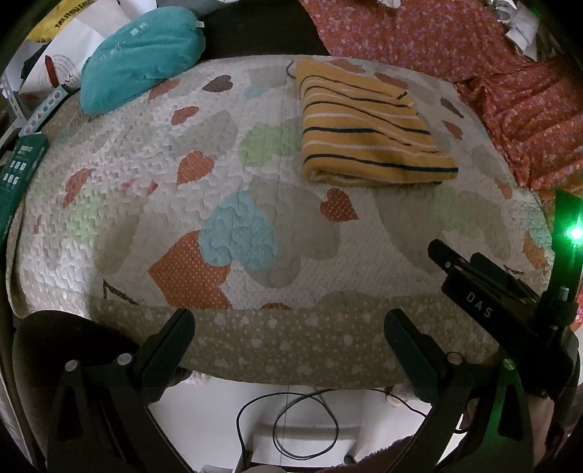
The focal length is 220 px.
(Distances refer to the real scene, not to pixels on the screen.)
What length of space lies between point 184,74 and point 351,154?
1.684 feet

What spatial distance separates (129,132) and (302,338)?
0.472 meters

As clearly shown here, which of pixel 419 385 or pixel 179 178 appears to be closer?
pixel 419 385

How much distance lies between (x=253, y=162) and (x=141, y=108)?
0.362 meters

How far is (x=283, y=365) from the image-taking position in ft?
0.656

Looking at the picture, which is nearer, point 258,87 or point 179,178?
point 179,178

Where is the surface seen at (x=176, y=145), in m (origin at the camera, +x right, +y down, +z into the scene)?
(-0.179, -0.156, 0.295)

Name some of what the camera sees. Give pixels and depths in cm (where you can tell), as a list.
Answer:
- green box [18, 171]
- teal cushion [142, 55]
- black cable [302, 426]
- heart-patterned quilt [237, 204]: 24.3 cm

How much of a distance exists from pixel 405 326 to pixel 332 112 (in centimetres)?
24.4

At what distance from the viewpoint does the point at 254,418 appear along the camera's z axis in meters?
0.415

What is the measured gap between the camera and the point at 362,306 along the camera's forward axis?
0.205m

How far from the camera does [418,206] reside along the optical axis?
0.820ft

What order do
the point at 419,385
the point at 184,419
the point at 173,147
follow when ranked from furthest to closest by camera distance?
the point at 184,419 → the point at 173,147 → the point at 419,385

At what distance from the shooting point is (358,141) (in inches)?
9.03

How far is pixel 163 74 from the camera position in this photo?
14.29 inches

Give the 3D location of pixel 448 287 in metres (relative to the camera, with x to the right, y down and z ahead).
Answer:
(0.107, 0.029, 0.123)

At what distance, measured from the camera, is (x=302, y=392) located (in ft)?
1.456

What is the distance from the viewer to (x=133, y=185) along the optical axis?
10.14 inches
